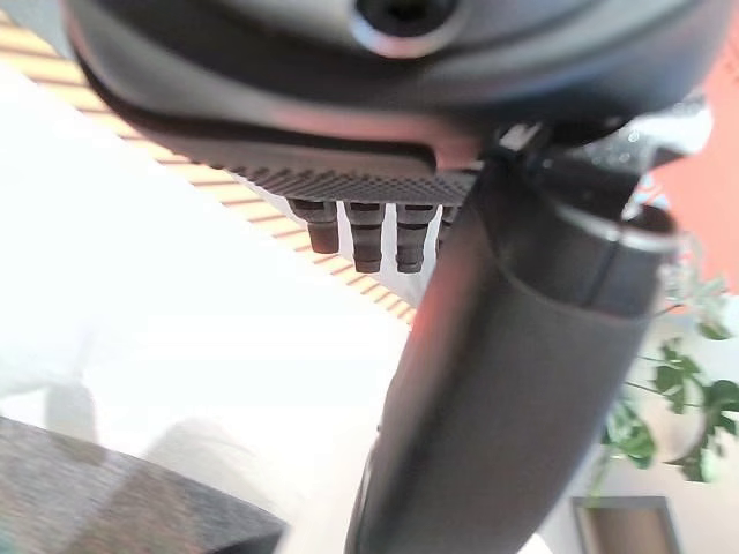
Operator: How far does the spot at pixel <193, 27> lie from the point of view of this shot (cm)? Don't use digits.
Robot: four centimetres
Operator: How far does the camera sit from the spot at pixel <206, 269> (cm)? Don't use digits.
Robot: sixty-four centimetres
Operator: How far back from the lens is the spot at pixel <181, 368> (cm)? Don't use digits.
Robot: fifty-five centimetres
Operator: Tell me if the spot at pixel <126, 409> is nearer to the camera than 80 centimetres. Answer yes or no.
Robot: yes
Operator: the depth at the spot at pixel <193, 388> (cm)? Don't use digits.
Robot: fifty-six centimetres
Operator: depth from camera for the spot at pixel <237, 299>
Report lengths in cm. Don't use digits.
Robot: sixty-seven centimetres
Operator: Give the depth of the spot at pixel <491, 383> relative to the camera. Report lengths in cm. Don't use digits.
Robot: six centimetres
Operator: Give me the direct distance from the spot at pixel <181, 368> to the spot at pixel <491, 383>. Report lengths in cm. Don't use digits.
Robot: sixty-one centimetres
